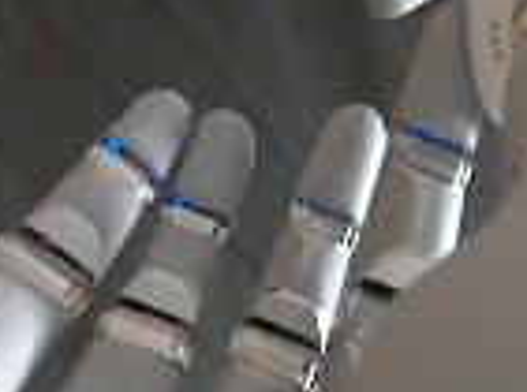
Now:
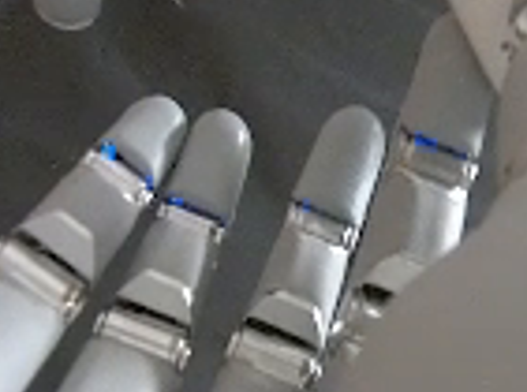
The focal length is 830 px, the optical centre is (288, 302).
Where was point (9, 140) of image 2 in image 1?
out of view
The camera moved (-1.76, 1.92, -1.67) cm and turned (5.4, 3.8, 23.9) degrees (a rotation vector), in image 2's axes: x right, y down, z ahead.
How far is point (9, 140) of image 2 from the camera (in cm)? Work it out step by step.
Match in image 1: out of view, so can't triangulate
Depth by eye ≈ 67.3 cm
